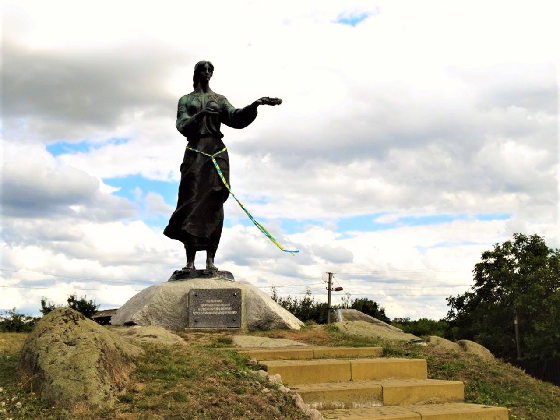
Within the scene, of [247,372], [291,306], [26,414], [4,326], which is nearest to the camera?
[26,414]

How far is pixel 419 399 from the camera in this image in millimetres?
7473

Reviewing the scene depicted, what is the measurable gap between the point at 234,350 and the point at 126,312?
421cm

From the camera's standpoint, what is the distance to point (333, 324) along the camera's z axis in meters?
12.7

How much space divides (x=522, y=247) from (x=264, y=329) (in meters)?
17.0

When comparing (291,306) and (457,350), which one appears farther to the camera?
(291,306)

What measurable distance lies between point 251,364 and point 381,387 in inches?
62.3

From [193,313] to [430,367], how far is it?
443cm

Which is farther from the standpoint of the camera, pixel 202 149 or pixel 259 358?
pixel 202 149

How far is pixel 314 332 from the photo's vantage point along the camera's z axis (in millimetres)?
11562

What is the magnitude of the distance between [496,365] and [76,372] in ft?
24.8

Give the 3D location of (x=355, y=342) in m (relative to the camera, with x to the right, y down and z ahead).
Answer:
(1.25, 2.20, 10.23)

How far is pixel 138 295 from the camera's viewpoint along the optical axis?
485 inches

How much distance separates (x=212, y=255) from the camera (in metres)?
12.3

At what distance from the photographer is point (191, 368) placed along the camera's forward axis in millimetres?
6554

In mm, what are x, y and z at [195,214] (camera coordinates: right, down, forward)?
(-1684, 95, 12202)

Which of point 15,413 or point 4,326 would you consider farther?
point 4,326

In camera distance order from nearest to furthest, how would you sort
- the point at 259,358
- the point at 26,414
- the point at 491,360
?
1. the point at 26,414
2. the point at 259,358
3. the point at 491,360

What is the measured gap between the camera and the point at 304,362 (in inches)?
307

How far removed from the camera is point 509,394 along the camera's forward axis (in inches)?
342

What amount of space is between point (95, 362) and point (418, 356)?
16.7ft

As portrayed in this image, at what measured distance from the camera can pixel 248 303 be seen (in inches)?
458

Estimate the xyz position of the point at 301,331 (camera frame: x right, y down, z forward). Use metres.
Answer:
(0.39, 2.28, 11.55)
